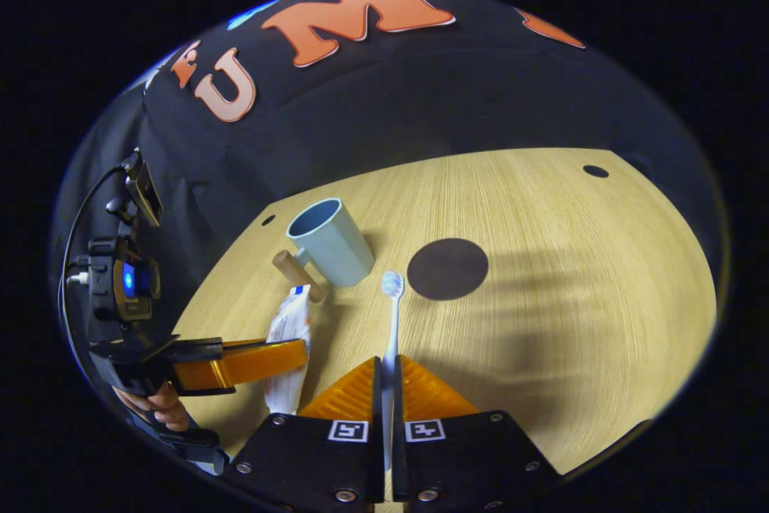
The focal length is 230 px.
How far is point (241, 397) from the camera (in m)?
0.23
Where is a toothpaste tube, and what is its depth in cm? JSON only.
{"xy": [291, 321], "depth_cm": 20.6}
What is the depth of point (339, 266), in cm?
28.1
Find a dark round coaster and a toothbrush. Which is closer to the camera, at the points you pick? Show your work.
Dark round coaster: pixel (449, 266), depth ~ 26.7 cm
Toothbrush: pixel (392, 280), depth ~ 18.7 cm
Comparison: 18.7 < 26.7
Closer to the camera: toothbrush
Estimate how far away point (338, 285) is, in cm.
30.6
